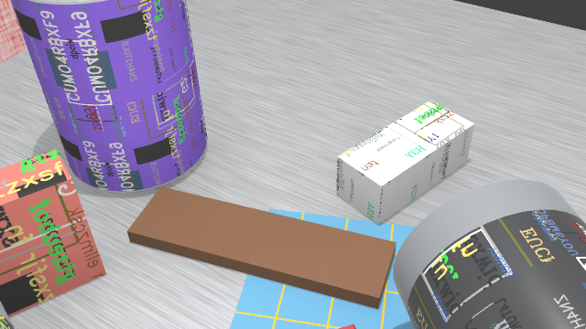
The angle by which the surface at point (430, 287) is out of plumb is 26 degrees.
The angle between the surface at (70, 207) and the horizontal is 90 degrees.
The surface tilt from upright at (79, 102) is 0 degrees.
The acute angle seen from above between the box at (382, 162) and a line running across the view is 41 degrees.
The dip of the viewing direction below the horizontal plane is 41 degrees.
